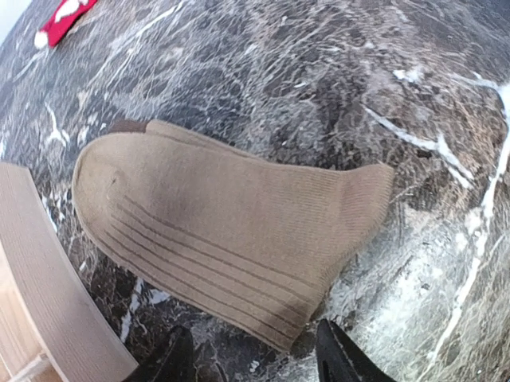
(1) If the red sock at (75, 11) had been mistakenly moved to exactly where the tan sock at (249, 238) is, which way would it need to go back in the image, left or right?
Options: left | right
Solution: left
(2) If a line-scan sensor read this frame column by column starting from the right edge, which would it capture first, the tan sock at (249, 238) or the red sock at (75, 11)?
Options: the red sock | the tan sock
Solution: the tan sock
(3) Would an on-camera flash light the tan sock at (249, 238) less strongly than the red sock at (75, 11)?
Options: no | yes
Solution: no
